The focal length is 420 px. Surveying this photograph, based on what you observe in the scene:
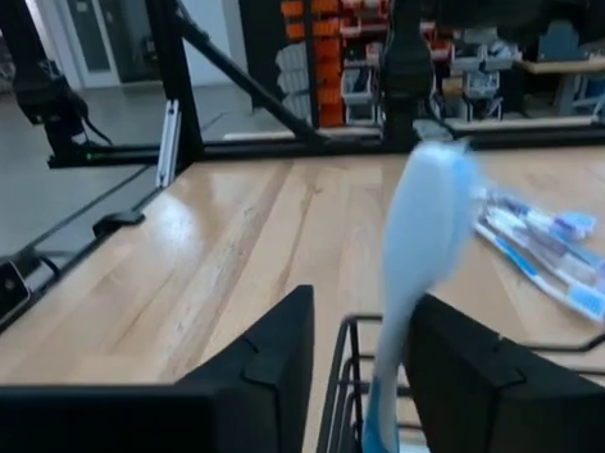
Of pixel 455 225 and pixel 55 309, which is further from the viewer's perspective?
pixel 55 309

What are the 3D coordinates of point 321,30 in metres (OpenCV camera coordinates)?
(0.115, -1.197, 2.511)

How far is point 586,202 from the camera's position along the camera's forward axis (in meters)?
0.46

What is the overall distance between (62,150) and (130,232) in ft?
1.21

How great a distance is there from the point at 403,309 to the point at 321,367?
0.659ft

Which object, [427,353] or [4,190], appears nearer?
[427,353]

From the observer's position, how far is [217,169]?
69.5 cm

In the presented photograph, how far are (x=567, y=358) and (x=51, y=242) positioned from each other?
278.2 cm

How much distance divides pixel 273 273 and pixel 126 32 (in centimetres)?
613.2

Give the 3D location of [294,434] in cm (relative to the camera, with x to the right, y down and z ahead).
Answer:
(-0.1, 3.7, 7.3)

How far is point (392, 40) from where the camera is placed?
0.60 metres

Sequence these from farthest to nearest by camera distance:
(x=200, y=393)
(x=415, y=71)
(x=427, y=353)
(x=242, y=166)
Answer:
(x=242, y=166), (x=415, y=71), (x=427, y=353), (x=200, y=393)

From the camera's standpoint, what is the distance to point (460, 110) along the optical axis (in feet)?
7.35

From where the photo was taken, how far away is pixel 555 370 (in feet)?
0.20

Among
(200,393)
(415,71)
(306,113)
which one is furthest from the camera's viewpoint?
(306,113)

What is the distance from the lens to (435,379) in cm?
7.9

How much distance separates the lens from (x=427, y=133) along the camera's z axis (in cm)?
67.8

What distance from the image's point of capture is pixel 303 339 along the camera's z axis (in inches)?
3.05

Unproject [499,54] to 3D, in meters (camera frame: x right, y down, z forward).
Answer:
(0.956, -0.837, 1.971)

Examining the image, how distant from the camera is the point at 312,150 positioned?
69.8 centimetres

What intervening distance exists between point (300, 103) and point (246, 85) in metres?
2.20

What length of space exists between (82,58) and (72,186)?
3077 millimetres

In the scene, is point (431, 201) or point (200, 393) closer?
point (200, 393)
